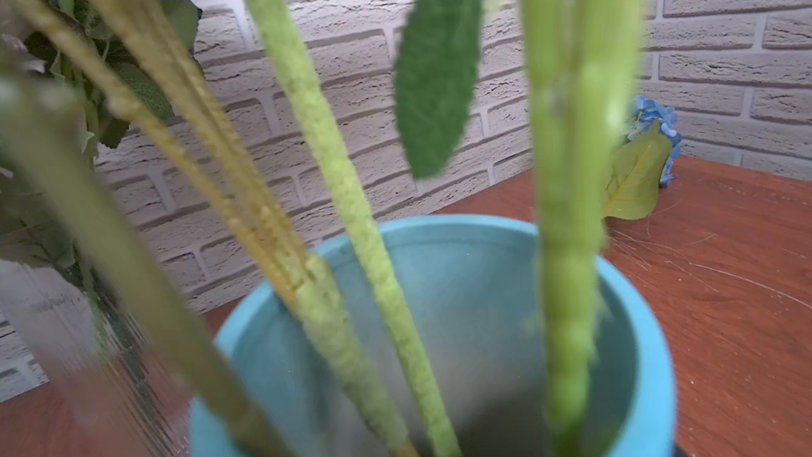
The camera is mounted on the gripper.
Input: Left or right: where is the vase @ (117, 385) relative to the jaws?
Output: left
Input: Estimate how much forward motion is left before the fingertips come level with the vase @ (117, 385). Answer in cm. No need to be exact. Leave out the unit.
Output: 10
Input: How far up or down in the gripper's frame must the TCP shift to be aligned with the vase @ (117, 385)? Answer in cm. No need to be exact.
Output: down 11
